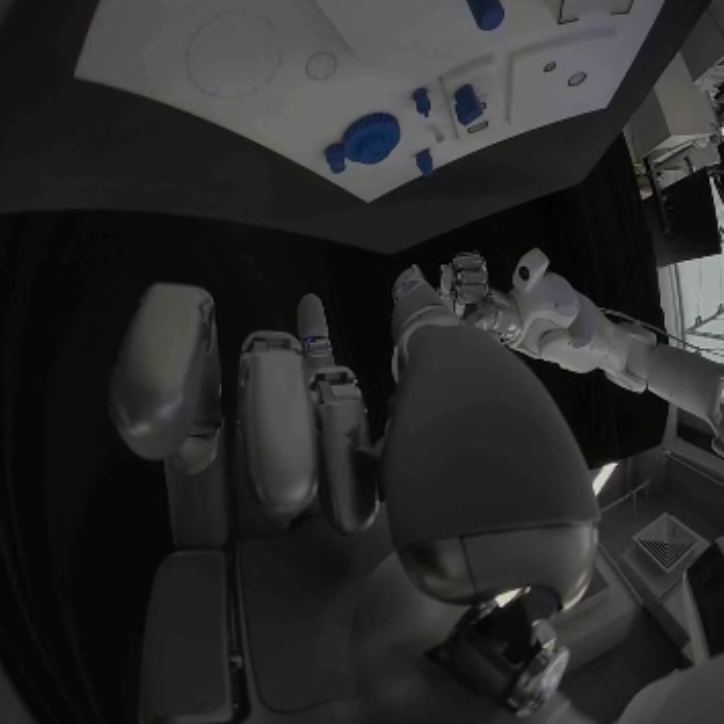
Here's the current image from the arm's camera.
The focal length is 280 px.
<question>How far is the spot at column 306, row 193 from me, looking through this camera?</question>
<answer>33.9 centimeters</answer>
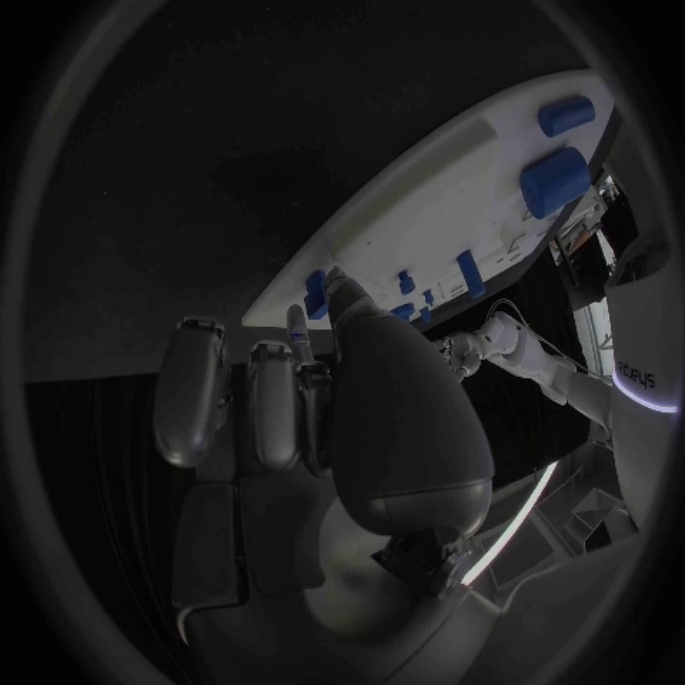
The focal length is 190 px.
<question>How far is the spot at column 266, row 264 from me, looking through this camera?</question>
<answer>12.7 centimeters</answer>
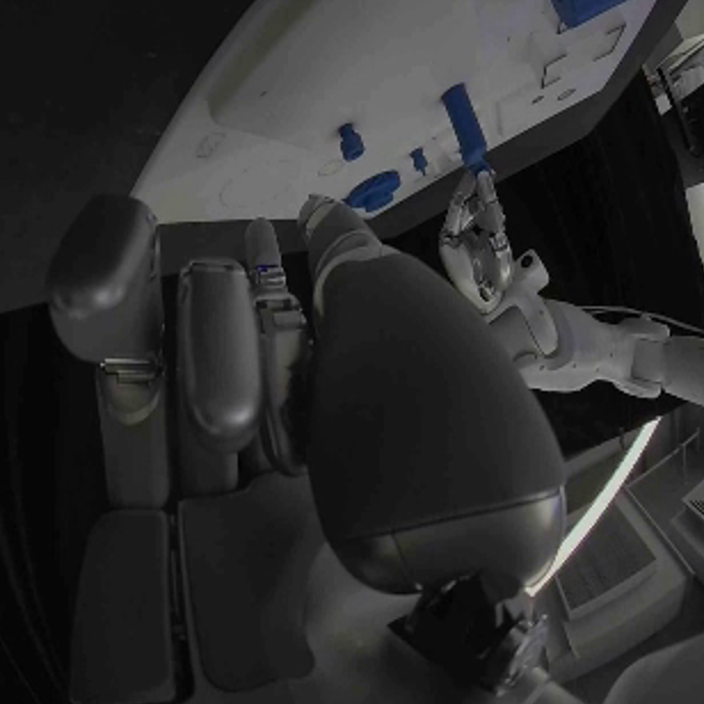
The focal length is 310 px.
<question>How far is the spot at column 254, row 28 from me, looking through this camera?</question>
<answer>8.0 centimeters</answer>
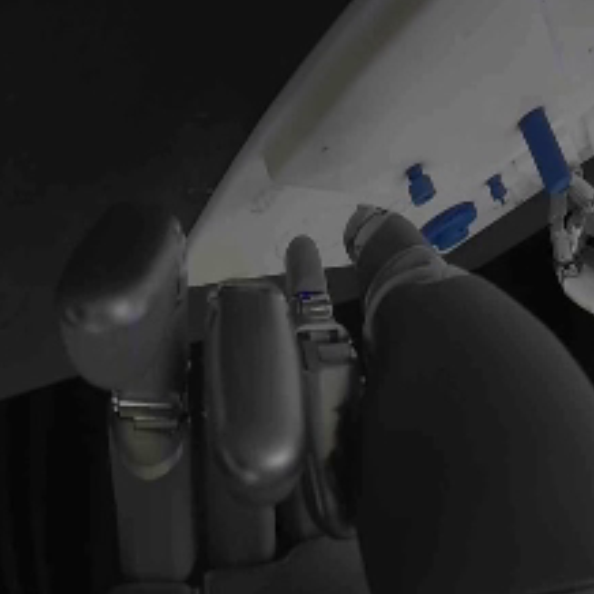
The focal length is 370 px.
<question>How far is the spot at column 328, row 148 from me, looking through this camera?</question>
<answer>13.7 centimeters</answer>
